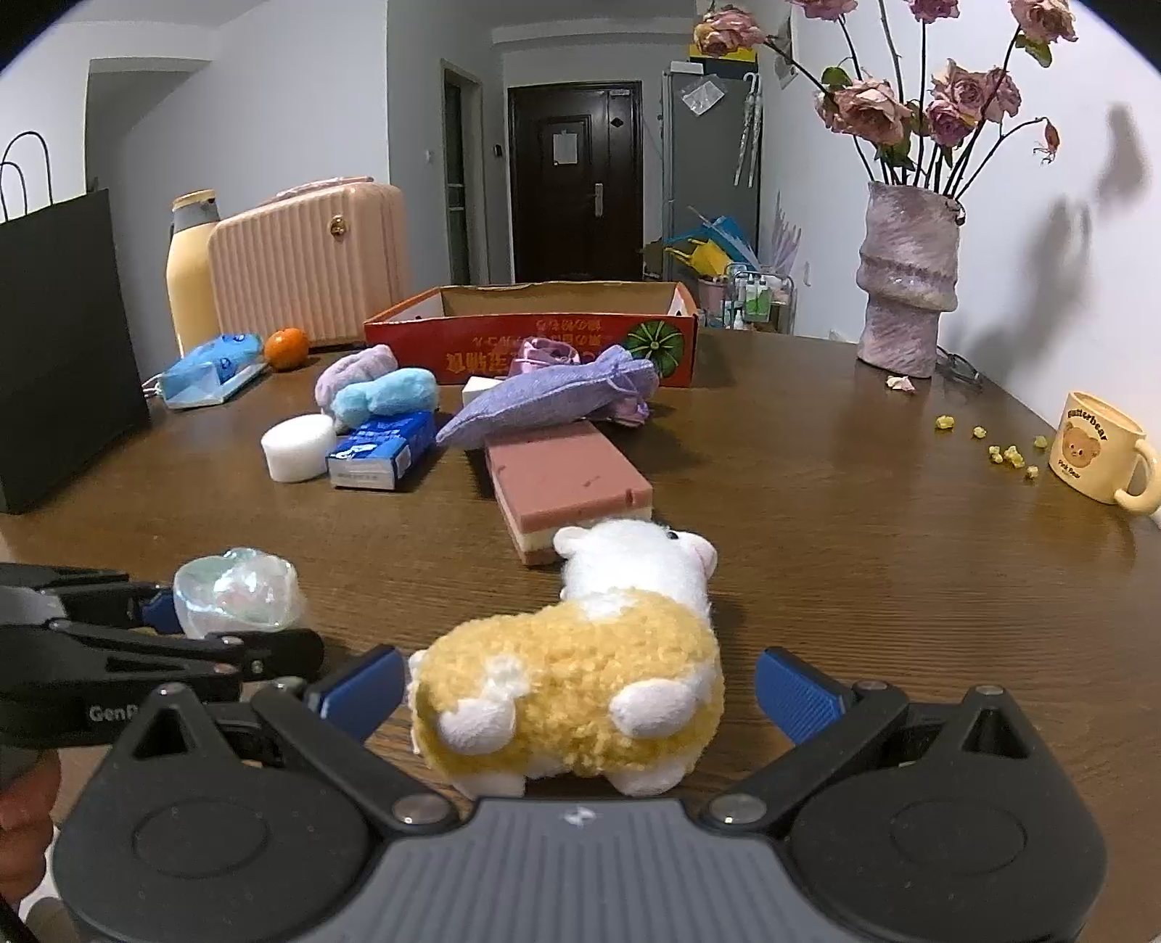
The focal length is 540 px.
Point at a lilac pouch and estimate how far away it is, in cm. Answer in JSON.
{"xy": [562, 394], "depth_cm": 31.5}
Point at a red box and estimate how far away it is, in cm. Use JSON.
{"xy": [453, 332], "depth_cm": 48.1}
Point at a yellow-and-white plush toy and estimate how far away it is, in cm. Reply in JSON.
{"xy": [606, 682], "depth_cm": 14.4}
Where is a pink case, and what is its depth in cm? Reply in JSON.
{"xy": [316, 260], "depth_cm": 60.5}
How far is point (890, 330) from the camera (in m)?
0.554
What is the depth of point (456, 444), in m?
0.316
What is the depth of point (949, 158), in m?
0.387
